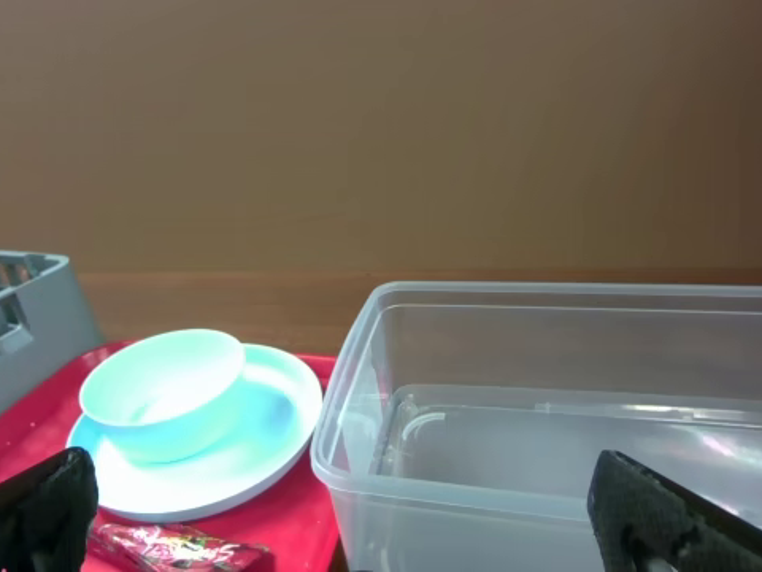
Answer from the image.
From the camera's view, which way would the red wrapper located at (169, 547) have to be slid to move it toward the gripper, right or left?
Right
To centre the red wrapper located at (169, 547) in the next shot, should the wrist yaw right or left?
Left
